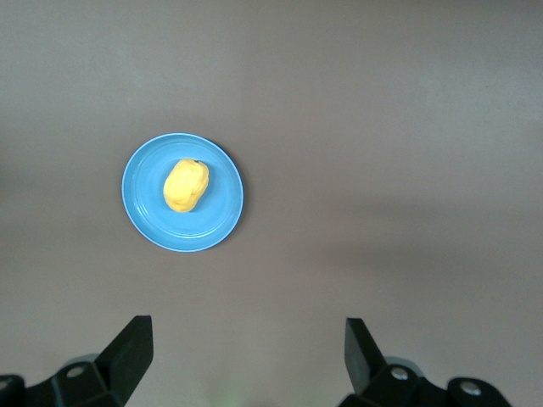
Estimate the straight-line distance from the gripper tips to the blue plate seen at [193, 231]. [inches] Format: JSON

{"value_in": 16.8}

